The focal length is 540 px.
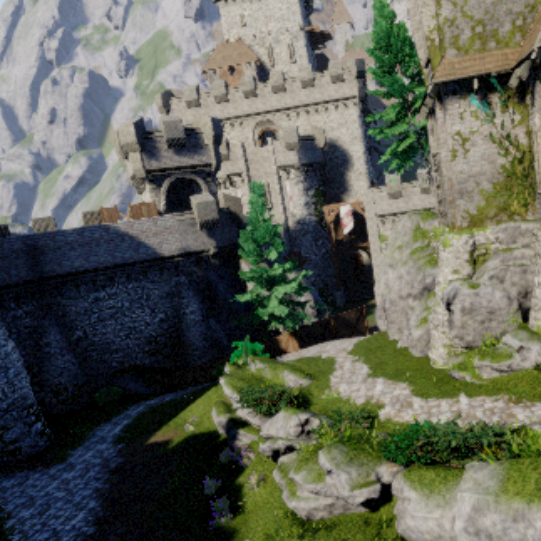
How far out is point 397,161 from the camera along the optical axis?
31.1 meters

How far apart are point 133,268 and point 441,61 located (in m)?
22.9

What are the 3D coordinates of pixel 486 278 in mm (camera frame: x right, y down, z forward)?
(7955, 323, 18720)

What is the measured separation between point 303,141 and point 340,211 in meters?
7.92

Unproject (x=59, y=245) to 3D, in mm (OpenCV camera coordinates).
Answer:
(-12181, -1324, 34116)

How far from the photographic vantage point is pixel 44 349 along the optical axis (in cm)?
3368

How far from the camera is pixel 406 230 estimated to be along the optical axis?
30607 millimetres

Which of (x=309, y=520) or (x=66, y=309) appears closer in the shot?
(x=309, y=520)

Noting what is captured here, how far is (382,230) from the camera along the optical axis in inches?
1986

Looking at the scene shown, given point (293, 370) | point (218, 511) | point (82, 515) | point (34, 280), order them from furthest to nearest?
point (34, 280)
point (293, 370)
point (82, 515)
point (218, 511)

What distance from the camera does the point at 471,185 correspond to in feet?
66.9

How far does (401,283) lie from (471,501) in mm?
16380

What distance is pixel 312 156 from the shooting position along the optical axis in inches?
2118

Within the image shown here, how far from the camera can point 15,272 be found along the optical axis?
32.5 meters

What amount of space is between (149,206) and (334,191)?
920 inches

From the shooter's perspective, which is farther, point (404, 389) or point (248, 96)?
point (248, 96)

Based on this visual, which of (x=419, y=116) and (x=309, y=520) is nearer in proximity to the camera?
(x=309, y=520)

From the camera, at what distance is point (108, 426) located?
95.5 ft

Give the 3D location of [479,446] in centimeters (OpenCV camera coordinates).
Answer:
(499, 419, 1190)

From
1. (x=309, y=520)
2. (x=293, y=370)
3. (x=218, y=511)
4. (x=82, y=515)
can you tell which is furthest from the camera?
(x=293, y=370)

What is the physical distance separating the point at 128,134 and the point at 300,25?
36199 millimetres

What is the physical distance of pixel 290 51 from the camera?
67.7 m

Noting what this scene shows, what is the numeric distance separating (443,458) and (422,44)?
19.0 metres
